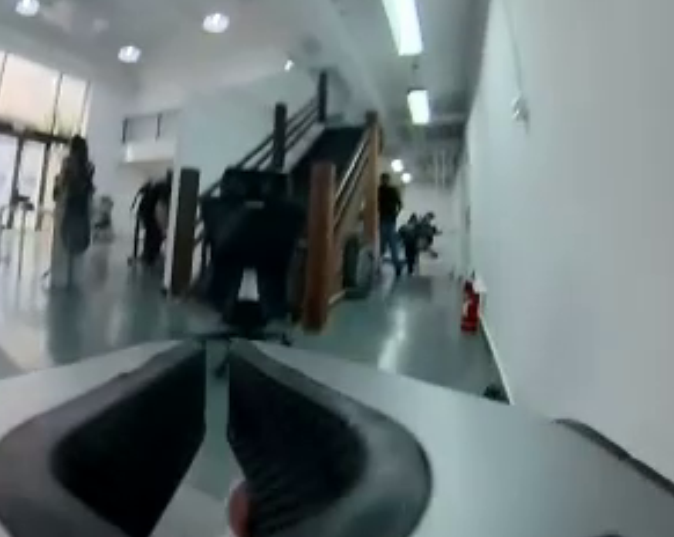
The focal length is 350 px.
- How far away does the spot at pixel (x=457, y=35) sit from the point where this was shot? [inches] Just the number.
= 107
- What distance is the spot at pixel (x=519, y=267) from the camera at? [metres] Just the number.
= 1.70
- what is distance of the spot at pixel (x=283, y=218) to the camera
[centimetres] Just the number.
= 152
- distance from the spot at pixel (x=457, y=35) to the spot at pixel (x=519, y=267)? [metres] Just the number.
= 2.23
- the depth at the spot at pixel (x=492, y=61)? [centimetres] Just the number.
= 201
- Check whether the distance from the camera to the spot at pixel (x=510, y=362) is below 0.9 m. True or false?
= False.
